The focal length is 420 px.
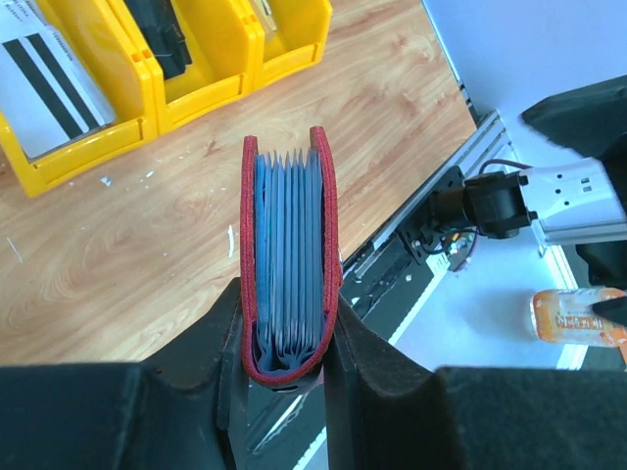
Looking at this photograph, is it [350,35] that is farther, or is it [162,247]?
[350,35]

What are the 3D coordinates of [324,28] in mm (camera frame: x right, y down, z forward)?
(12, -235, 484)

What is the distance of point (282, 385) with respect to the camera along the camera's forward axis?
0.341 feet

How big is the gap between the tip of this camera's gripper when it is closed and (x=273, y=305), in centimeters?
4.2

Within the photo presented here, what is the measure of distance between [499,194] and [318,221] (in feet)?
1.67

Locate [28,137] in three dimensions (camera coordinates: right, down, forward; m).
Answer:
(-0.226, -0.077, 0.323)

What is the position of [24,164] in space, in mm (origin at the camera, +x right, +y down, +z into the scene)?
(-208, -51, 292)

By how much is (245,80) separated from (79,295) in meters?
0.26

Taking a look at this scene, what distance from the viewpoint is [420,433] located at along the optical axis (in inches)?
1.24

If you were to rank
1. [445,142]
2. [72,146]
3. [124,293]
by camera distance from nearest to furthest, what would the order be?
[72,146] < [124,293] < [445,142]

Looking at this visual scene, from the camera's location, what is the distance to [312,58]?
50.5cm

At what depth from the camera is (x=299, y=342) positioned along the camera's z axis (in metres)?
0.11

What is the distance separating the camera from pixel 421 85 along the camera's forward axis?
701 mm

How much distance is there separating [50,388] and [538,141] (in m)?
0.95

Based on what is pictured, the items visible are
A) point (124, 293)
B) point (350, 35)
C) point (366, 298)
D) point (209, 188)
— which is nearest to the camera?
point (124, 293)

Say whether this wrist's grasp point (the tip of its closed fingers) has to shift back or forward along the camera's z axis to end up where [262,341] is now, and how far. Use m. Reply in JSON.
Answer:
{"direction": "back", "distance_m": 0.056}

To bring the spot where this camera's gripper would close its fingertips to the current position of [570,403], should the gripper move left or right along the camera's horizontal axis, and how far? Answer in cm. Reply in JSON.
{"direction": "right", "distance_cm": 2.8}

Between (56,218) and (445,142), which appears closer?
(56,218)

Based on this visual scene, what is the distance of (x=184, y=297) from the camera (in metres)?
0.41

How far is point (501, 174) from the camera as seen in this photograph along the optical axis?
0.57 meters

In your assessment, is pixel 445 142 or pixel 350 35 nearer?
pixel 350 35

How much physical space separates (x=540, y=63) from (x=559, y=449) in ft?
2.88

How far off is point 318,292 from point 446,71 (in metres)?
0.74

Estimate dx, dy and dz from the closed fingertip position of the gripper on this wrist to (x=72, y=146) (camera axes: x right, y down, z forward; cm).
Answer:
(-18.1, -8.9, 17.2)

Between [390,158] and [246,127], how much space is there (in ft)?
0.79

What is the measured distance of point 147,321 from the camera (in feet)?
1.26

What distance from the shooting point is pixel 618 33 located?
2.191 ft
